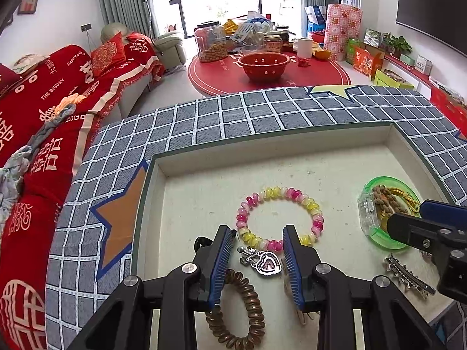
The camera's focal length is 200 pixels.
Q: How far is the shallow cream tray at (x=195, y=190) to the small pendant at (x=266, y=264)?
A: 10.4 cm.
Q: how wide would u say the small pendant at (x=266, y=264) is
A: 1.6 cm.
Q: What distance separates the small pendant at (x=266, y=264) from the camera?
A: 13.9 cm.
